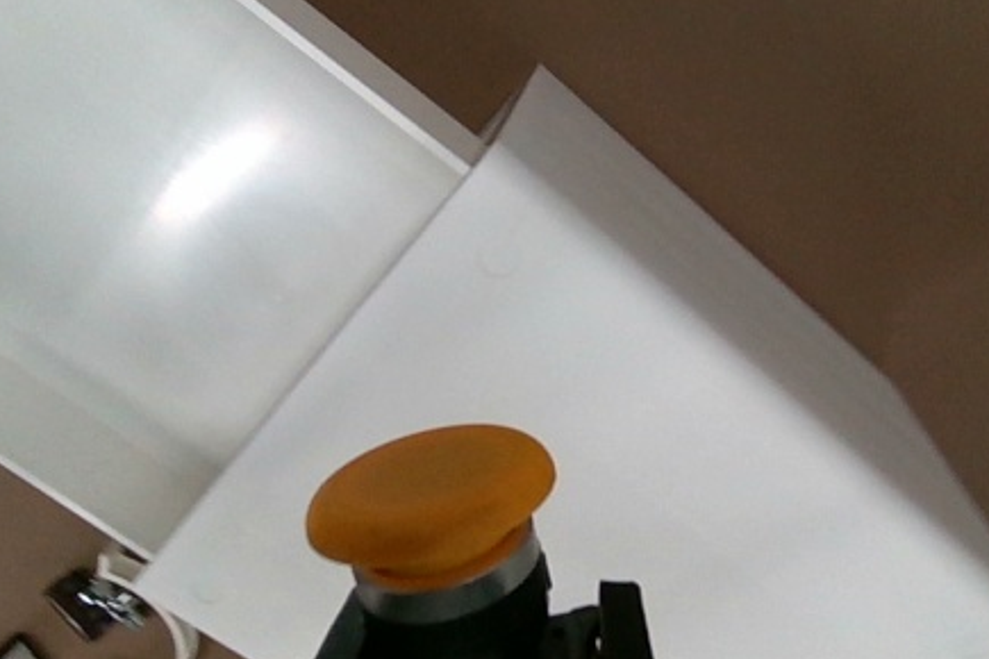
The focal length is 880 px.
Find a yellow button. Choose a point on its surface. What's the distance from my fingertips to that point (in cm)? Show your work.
Where the fingertips would meet: at (492, 628), depth ≈ 16.4 cm
Yellow button: at (433, 507), depth ≈ 12.9 cm
Forward = object depth − fingertip depth = 12.9 − 16.4 = -3.5 cm
Right of the fingertips ≈ -0.7 cm
Down from the fingertips ≈ -3.0 cm
Straight-line distance = √(forward² + right² + down²) = √((-3.5)² + (-0.7)² + (-3.0)²) = 4.7 cm
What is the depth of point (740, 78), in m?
0.585
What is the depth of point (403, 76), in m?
0.596
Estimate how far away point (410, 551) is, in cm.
12.5
